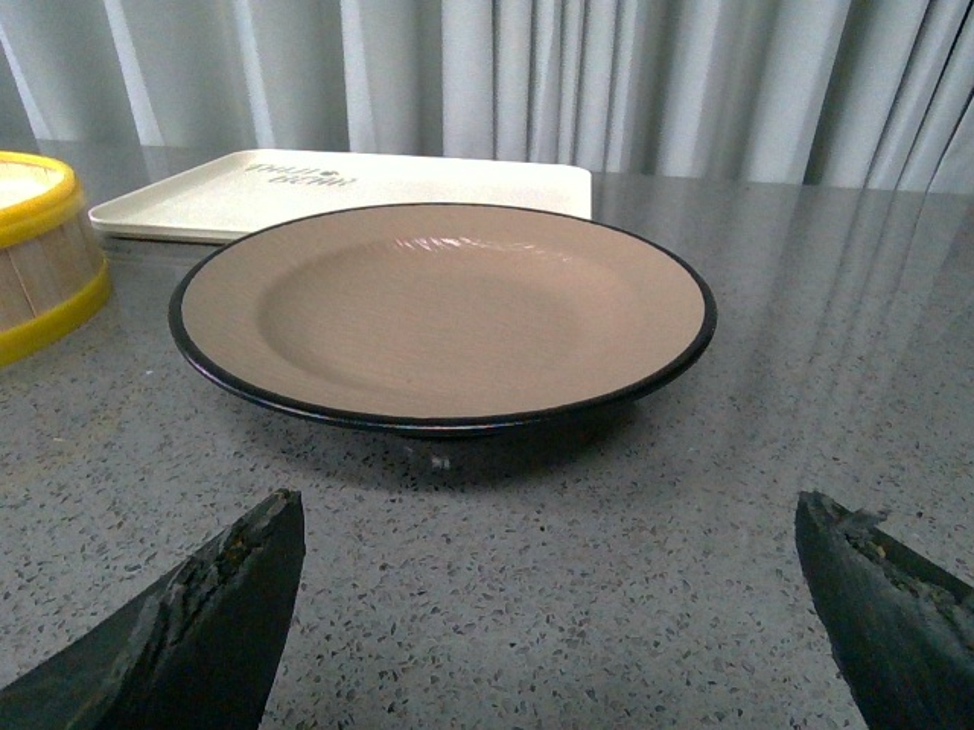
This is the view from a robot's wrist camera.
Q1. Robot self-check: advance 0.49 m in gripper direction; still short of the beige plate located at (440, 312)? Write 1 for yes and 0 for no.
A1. 0

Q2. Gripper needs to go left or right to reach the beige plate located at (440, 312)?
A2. Left.

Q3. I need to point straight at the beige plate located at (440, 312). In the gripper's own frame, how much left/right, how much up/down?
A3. Left by 0.032 m; down by 0.054 m.

